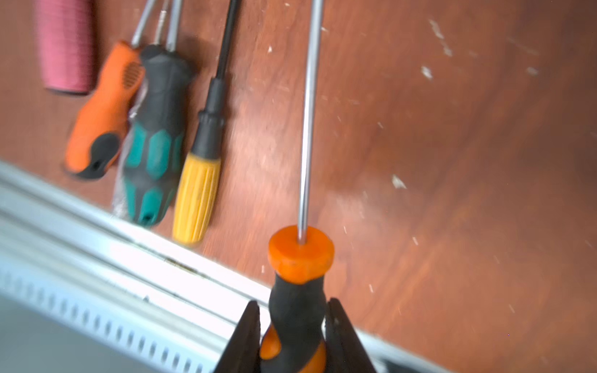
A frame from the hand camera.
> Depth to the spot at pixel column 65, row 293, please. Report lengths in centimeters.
Maybe 21 centimeters.
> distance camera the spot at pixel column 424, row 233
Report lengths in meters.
Maybe 0.15 meters.
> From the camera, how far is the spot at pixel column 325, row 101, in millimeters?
About 131 millimeters from the camera.
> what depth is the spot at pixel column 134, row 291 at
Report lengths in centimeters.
20 centimeters.
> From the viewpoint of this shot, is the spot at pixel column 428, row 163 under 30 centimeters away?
yes
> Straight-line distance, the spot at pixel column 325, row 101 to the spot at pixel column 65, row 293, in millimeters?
Just about 265 millimeters.
